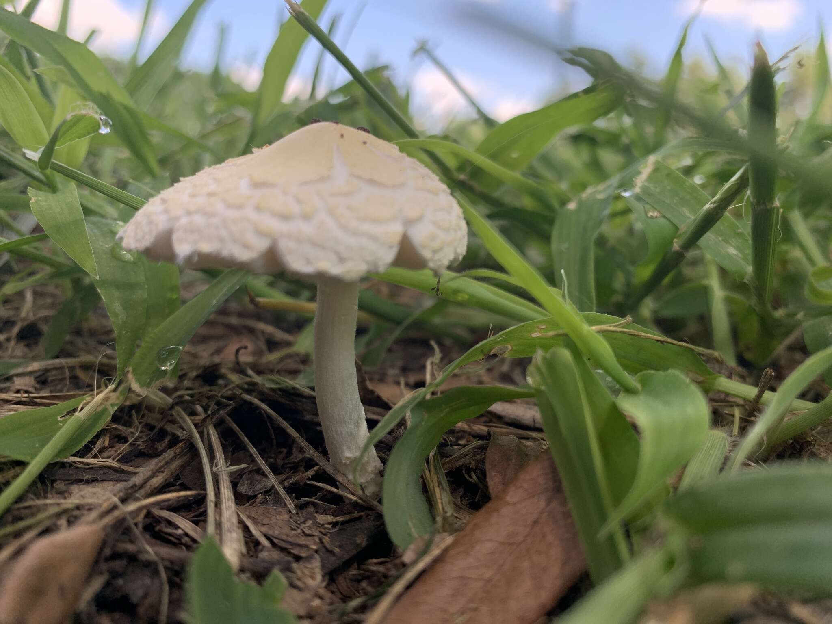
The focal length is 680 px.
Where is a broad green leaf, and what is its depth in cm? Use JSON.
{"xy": [551, 336], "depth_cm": 11.8}
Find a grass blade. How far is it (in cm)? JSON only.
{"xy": [763, 173], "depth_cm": 11.0}
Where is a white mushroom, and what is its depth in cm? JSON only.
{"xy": [313, 239], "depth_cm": 9.3}
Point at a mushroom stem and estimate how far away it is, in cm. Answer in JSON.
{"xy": [341, 382], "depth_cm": 12.2}
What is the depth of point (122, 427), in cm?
12.8
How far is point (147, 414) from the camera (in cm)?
13.4
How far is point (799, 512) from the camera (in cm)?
7.9
